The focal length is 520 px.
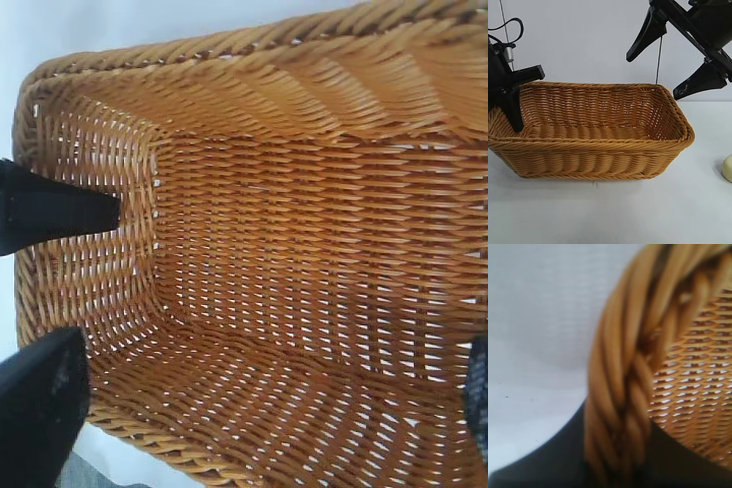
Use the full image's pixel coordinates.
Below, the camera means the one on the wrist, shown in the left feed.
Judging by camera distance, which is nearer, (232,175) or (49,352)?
(49,352)

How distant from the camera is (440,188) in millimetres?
258

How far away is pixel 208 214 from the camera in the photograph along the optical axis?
0.351m

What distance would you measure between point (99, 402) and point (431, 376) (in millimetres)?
175

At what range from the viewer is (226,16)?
13.80 inches

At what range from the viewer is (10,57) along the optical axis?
0.551 m

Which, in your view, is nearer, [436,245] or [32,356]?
[32,356]

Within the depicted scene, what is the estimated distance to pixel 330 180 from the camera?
0.292 metres

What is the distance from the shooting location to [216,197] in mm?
347

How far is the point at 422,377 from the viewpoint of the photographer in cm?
27.0

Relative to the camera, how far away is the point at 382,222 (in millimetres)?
277

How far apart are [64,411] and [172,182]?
262mm

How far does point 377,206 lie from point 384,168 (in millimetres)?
21

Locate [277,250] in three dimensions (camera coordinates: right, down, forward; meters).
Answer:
(0.021, 0.004, 0.319)

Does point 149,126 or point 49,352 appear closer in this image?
point 49,352

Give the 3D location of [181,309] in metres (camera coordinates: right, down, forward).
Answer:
(-0.043, 0.046, 0.368)

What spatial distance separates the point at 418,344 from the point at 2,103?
0.502 metres
